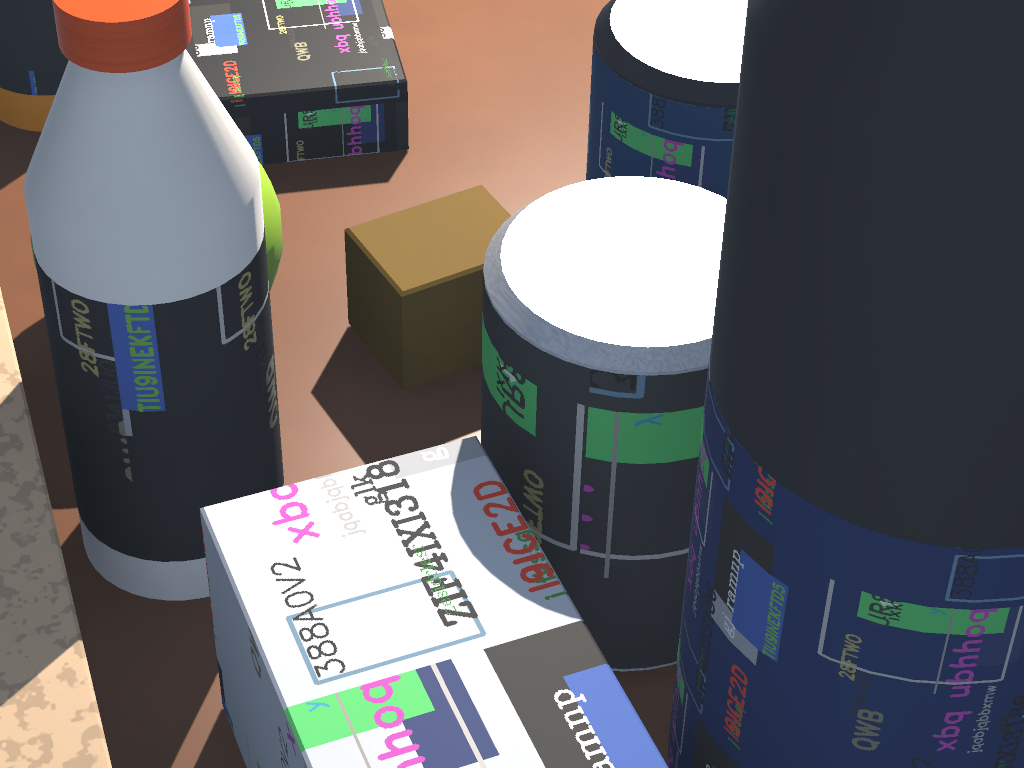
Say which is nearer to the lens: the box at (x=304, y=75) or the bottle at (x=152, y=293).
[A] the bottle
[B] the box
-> A
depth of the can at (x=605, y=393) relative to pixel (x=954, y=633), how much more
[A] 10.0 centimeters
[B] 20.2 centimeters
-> A
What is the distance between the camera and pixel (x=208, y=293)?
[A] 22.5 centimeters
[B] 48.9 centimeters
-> B
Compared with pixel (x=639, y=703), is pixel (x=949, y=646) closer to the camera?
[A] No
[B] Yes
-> B
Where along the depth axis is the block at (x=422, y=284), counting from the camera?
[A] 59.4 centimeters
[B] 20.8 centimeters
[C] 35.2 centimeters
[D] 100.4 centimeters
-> A
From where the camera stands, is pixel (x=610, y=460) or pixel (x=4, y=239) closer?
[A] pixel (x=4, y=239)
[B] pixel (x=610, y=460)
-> B
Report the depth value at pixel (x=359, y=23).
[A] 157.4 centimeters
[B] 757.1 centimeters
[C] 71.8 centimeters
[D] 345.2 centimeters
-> C
